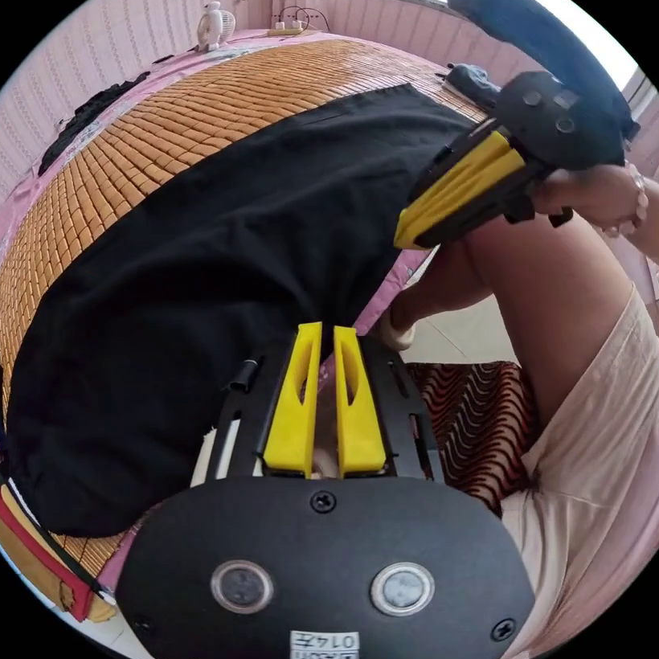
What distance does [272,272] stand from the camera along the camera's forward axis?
20.5 centimetres

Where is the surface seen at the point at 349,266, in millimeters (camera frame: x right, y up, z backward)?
(19, 62, -218)

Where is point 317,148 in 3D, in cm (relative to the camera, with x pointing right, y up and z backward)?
(-1.6, 24.3, -24.7)

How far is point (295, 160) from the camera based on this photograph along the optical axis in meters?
0.239

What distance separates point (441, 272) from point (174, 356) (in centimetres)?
45.9

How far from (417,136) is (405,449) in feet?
1.473

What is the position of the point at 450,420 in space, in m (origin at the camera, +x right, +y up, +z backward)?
(0.184, -0.140, -0.302)

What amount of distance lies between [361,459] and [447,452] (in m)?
0.298

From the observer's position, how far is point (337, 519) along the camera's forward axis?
4.3 centimetres

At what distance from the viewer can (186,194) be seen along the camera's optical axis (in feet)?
0.742

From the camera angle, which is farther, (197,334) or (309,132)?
(309,132)

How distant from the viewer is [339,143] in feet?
0.829

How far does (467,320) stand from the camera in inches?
36.06

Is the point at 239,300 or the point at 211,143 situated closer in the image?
the point at 239,300

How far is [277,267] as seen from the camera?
206mm

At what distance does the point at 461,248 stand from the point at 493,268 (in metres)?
0.077

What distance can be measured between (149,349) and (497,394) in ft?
1.311

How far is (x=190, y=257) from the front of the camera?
20.2 cm

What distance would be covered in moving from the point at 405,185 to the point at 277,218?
0.547 feet

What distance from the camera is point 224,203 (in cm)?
21.9
